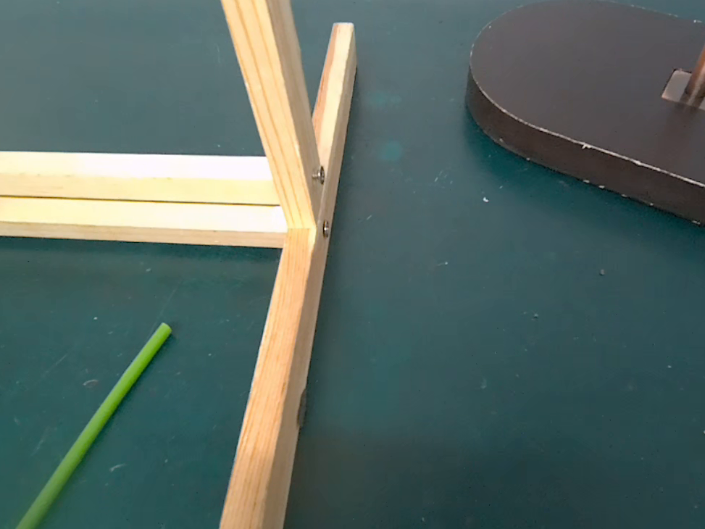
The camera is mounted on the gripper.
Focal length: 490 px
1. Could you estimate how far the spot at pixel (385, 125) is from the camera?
Roughly 10.7 in.
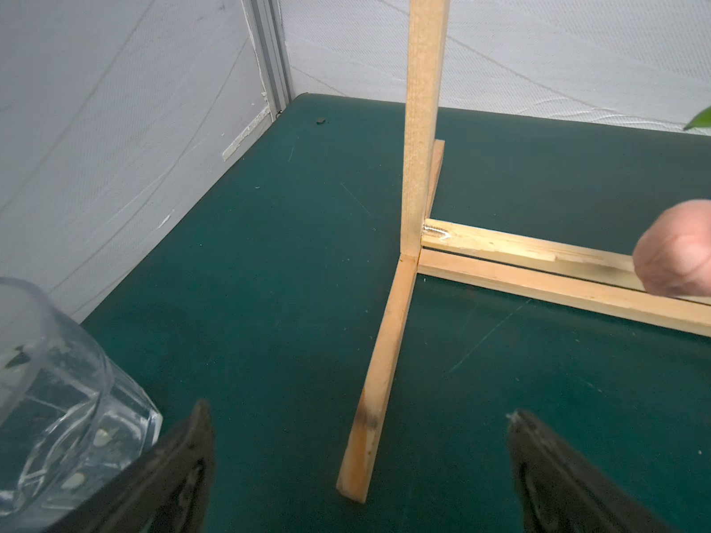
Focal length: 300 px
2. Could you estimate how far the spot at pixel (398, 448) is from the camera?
Roughly 6.0 in.
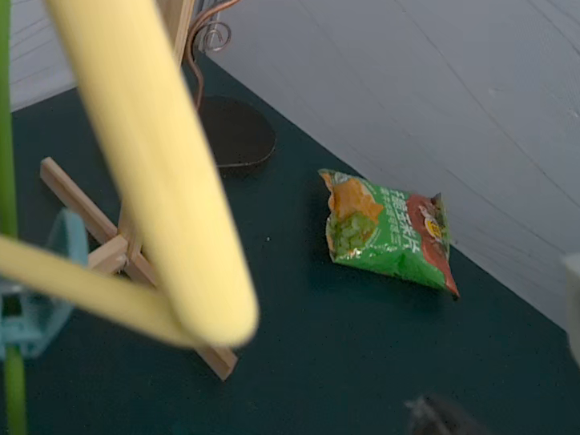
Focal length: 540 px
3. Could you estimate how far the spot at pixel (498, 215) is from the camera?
Roughly 27.2 in.
